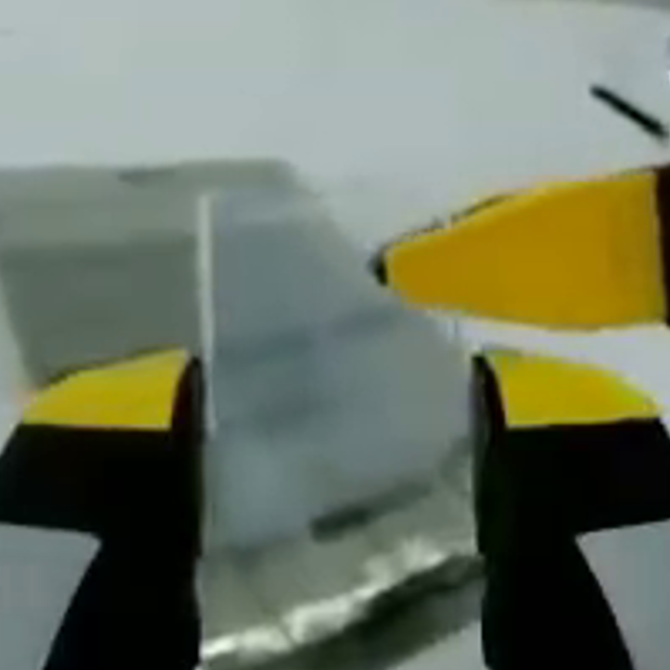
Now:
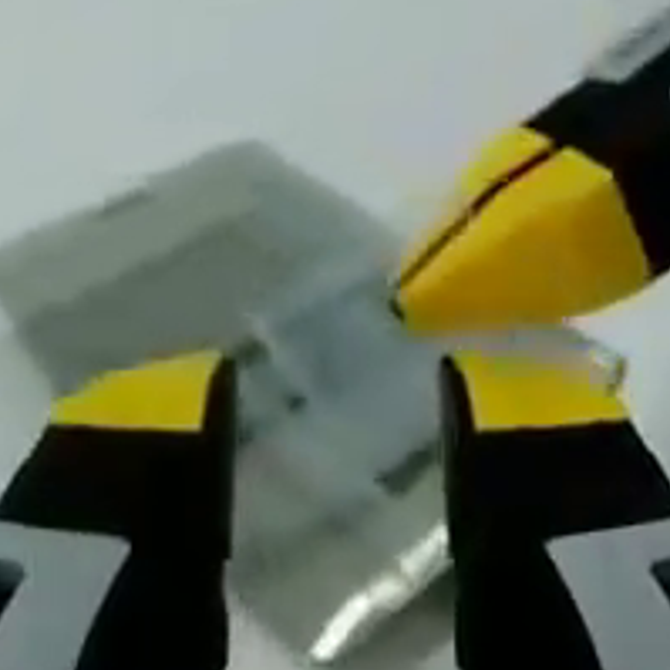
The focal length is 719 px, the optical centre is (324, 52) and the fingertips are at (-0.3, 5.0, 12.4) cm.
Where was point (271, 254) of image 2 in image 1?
[269, 269]
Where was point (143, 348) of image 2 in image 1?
[115, 314]
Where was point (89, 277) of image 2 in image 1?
[85, 233]
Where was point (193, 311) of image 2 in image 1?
[171, 304]
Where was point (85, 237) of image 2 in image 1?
[94, 194]
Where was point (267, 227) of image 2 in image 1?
[274, 243]
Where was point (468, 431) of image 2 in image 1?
[499, 428]
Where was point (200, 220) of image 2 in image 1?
[209, 217]
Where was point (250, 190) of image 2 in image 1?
[268, 205]
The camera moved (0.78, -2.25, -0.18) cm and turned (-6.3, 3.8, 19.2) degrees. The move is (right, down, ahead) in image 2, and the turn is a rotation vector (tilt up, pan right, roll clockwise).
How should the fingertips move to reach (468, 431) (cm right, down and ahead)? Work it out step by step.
Same point in image 1: (499, 428)
Lens distortion: too large to triangulate
Depth ~ 8.7 cm
Right of the camera ~ 2.0 cm
Down from the camera ~ 5.2 cm
From the fingertips = (right, down, depth) - fingertips = (2.0, 5.2, 8.7) - (-0.3, 5.0, 12.4) = (2.3, 0.2, -3.7) cm
Would closing now pinch that exact spot? maybe
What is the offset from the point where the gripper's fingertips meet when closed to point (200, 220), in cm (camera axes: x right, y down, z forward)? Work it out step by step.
Same point in image 1: (209, 217)
Lens distortion: small
With the camera's turn undone = (209, 217) rotated by (6.3, -3.8, -19.2) degrees = (211, 174)
Shift in y = 174 - 220 = -46 px
Pixels from centre = 174 - 52 = 122 px
Depth = (focal length * move down - pixels from centre * move ahead) / shift = (719 * (-2.25) - 122 * (-0.18)) / (-46) = (-1617.75 - (-21.96)) / (-46) = -1595.79 / (-46) = 34.7 cm
Right of the camera ~ -6.2 cm
Down from the camera ~ 8.4 cm
From the fingertips = (right, down, depth) - fingertips = (-6.2, 8.4, 34.7) - (-0.3, 5.0, 12.4) = (-5.9, 3.4, 22.3) cm
Would closing now pinch that exact spot? no
